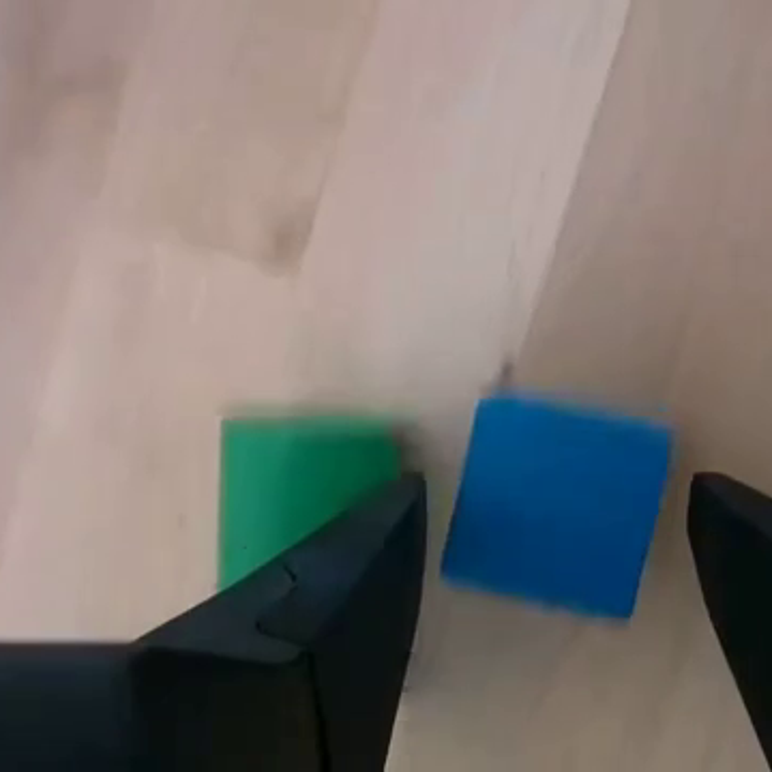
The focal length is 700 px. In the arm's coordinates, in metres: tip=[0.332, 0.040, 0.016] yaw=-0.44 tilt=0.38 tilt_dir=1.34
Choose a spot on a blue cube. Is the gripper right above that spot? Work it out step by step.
Blue cube: pixel (556, 505)
Going straight down, the gripper lands at: (556, 514)
Gap right in the image ~ 0.000 m
Gap up in the image ~ 0.002 m
Image right, in the arm's axes = (cos(yaw), sin(yaw)) = (cos(-0.44), sin(-0.44)) = (0.905, -0.426)
Image up, in the arm's axes = (-sin(yaw), cos(yaw)) = (0.426, 0.905)
Move = gap right * image right + gap up * image up = 0.000 * (0.905, -0.426) + 0.002 * (0.426, 0.905) = (0.001, 0.002) m
Goal = tip + move = (0.332, 0.040) + (0.001, 0.002) = (0.333, 0.042) m
Distance to move = sqrt(0.001**2 + 0.002**2) = 0.002 m
Lined up (within 0.02 m)? 0.002 < 0.02, so yes
